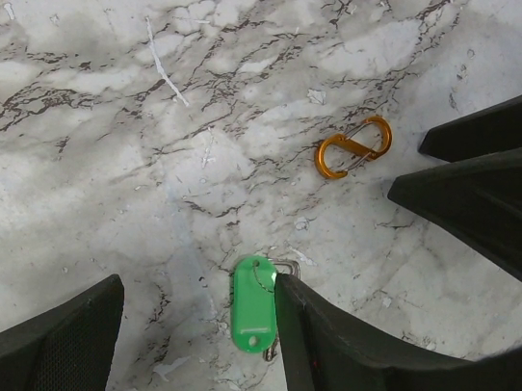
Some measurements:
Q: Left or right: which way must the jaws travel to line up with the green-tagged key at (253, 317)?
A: right
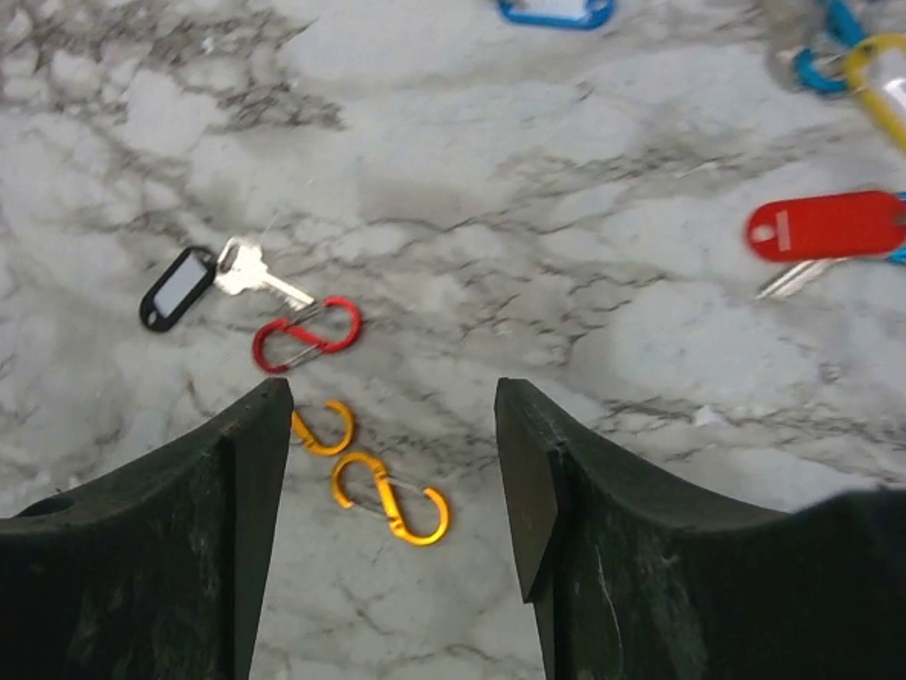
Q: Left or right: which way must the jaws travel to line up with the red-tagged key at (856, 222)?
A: right
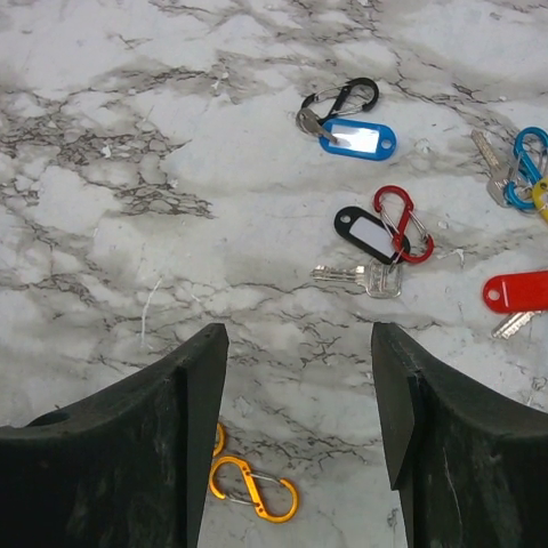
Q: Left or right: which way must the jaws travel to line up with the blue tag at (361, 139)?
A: right
